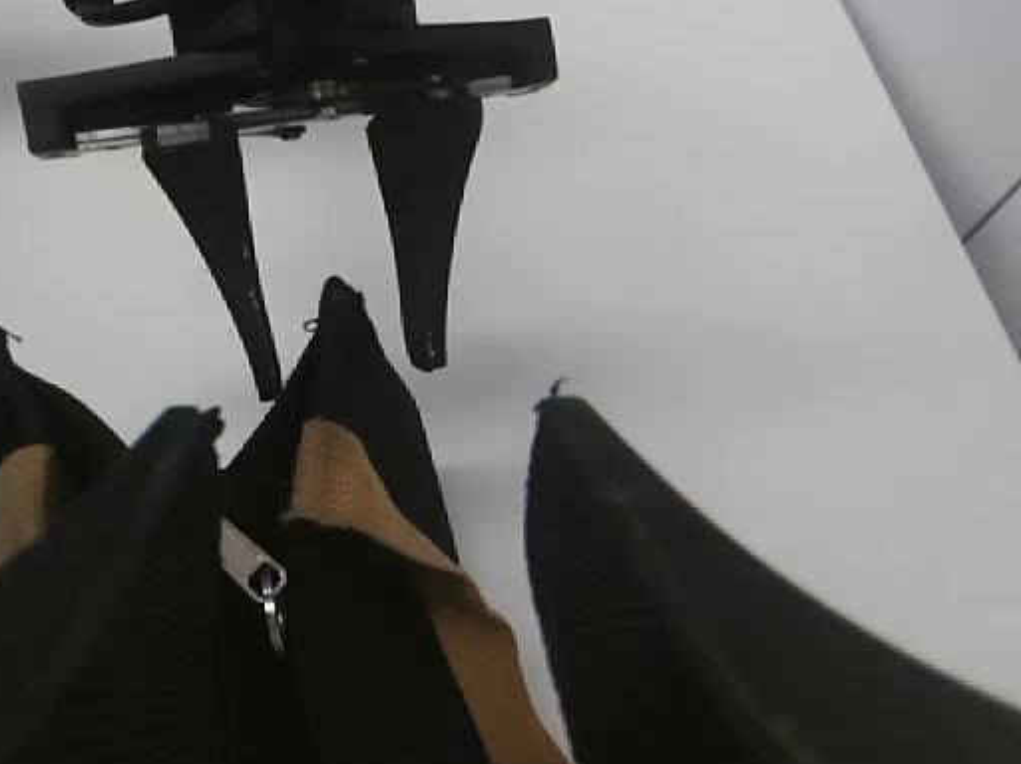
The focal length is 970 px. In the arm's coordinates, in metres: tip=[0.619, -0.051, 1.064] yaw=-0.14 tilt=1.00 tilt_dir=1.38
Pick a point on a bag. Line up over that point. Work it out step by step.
Bag: at (337, 319)
Going straight down, the gripper lands at: (326, 675)
Offset right in the image ≈ 0.001 m
Offset up in the image ≈ 0.087 m
Image right, in the arm's axes = (cos(yaw), sin(yaw)) = (cos(-0.14), sin(-0.14)) = (0.990, -0.140)
Image up, in the arm's axes = (-sin(yaw), cos(yaw)) = (0.140, 0.990)
Move = offset right × image right + offset up × image up = 0.001 × (0.990, -0.140) + 0.087 × (0.140, 0.990) = (0.013, 0.086) m
New position = tip + move = (0.619, -0.051) + (0.013, 0.086) = (0.632, 0.035) m
Length of the move = √(0.013² + 0.086²) = 0.087 m
Already lined up (within 0.02 m)? 0.087 ≥ 0.02, so no
